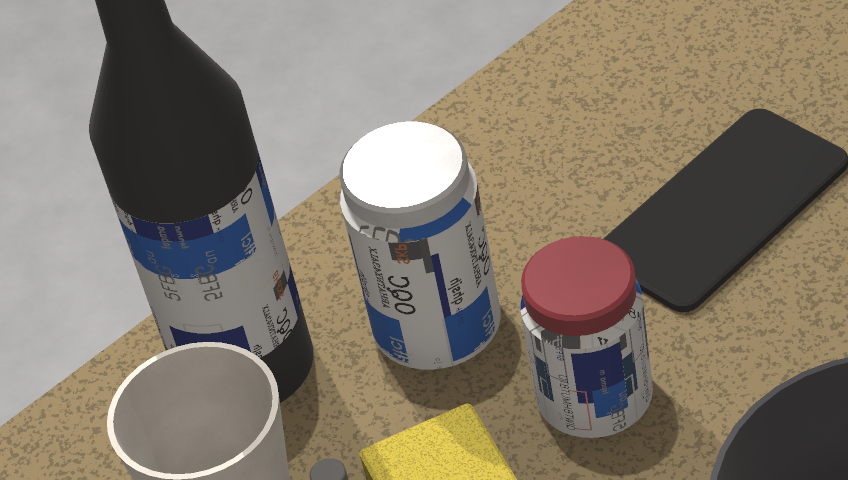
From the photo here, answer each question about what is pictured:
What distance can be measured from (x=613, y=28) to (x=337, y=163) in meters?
0.970

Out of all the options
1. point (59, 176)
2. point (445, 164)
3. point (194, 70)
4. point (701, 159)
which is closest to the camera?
point (194, 70)

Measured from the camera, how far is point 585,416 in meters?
1.110

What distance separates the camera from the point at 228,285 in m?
1.103

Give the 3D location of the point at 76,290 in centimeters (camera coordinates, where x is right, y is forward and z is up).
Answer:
(-34.8, 221.7, -5.1)

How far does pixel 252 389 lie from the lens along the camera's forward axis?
106.8 cm

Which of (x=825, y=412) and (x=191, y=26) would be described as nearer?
(x=825, y=412)

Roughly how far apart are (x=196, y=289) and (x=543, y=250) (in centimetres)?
17.3

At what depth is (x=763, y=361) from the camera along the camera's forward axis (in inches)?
45.18

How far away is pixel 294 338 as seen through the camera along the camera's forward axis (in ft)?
3.812

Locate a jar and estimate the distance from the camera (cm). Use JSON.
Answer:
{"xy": [420, 245], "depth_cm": 110.0}

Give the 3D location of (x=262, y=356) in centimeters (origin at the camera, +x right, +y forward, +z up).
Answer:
(-8.4, 114.7, -6.0)

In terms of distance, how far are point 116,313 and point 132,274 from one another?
5.2 cm

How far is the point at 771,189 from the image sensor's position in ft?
3.998

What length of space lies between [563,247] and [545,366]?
6.0cm

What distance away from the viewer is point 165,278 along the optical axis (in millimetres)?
1100

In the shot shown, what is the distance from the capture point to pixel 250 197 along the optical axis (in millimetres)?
1082

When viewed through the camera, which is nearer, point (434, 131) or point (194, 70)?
point (194, 70)
